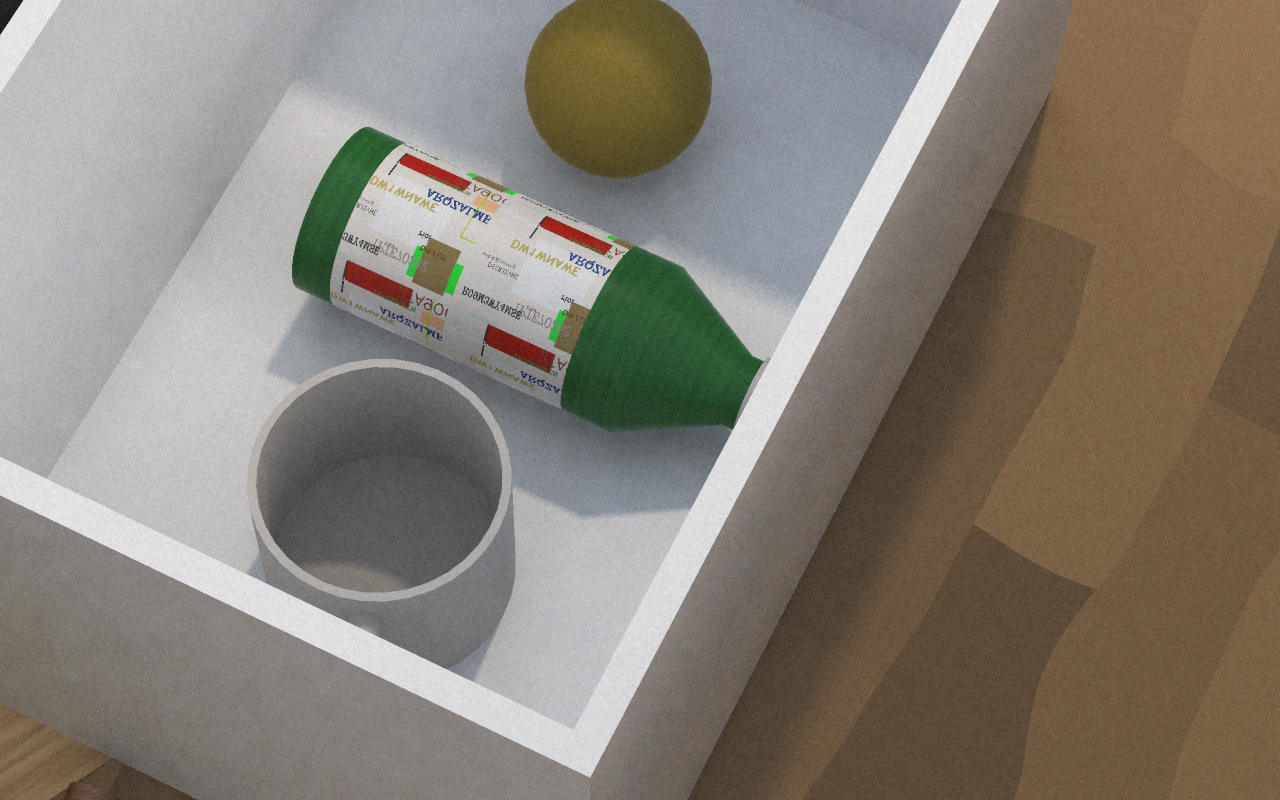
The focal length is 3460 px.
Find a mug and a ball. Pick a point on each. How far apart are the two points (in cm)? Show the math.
Mug: pixel (388, 505), depth ≈ 119.5 cm
Ball: pixel (618, 86), depth ≈ 119.9 cm
Offset in the image plane ≈ 16.6 cm
Depth offset = 119.9 - 119.5 = 0.4 cm
Straight-line distance = √(offset in the image plane² + depth offset²) = √(16.6² + 0.4²) = 16.6 cm
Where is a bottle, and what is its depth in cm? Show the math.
Location: (519, 291)
Edges: (495, 379), (569, 216)
Apparent size = √((569 - 495)² + (379 - 216)²) = 179 px
True size ≈ 6.1 cm
Depth = focal length × true size / apparent size = 3460 × 6.1 / 179 = 117.9 cm
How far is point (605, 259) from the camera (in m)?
1.173
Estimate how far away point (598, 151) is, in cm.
121.2
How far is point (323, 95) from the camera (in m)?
1.267
